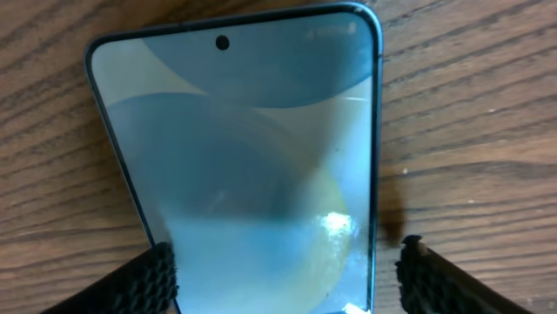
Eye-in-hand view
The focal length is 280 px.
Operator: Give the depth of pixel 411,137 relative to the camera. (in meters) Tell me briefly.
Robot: Roughly 0.085 meters.
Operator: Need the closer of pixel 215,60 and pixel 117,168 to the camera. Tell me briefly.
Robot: Pixel 215,60 is nearer.
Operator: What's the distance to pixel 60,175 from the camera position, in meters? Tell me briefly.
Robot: It's roughly 0.096 meters from the lens.
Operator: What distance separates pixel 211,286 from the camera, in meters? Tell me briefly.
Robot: It's about 0.102 meters away.
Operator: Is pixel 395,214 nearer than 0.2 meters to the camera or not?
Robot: Yep.
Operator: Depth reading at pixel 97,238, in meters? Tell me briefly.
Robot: I'd say 0.107 meters.
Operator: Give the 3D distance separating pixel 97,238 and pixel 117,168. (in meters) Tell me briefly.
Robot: About 0.034 meters apart.
